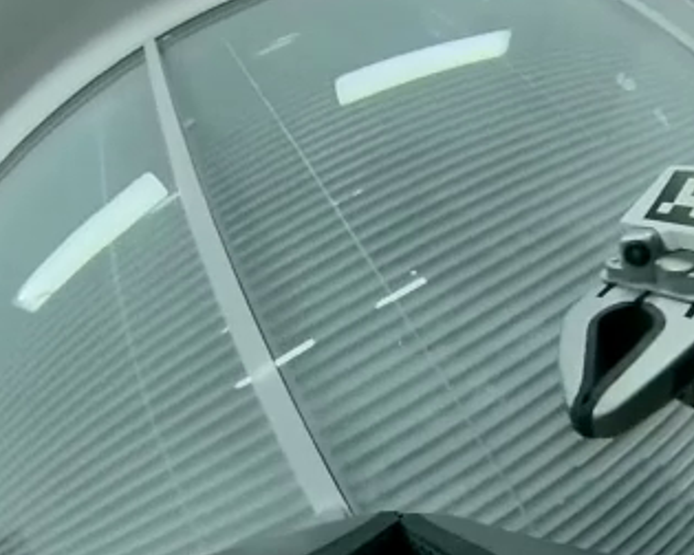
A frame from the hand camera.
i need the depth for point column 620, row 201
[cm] 40.8 centimetres
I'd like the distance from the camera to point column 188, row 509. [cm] 32.2 centimetres
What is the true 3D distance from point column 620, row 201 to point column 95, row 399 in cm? 82.4 centimetres
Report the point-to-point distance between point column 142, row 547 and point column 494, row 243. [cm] 60.8 centimetres
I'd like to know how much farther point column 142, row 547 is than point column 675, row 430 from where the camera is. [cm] 5.4 centimetres
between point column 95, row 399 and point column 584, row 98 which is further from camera point column 584, row 98
